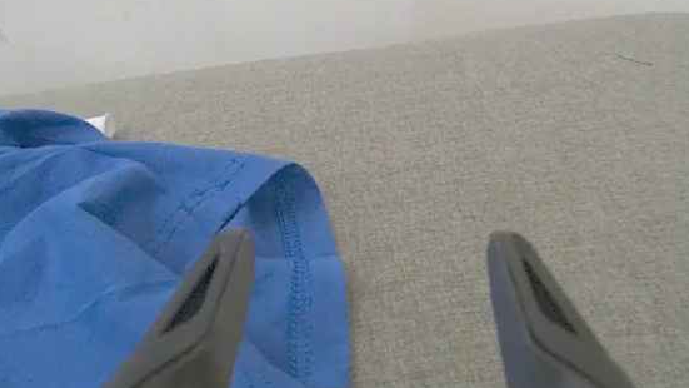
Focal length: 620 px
1. does pixel (x=13, y=384) sit closer to the lens than pixel (x=664, y=208) does
Yes.
2. How far is pixel (x=540, y=344) from where the picture was taken? I need it in metres.
Roughly 0.083 m.
3. Pixel (x=64, y=308) and pixel (x=395, y=183): which of them is farther from the lens?
Pixel (x=395, y=183).
4. How far is pixel (x=584, y=138) from me, looking through this camera? I need it in metres.
Roughly 0.287 m.
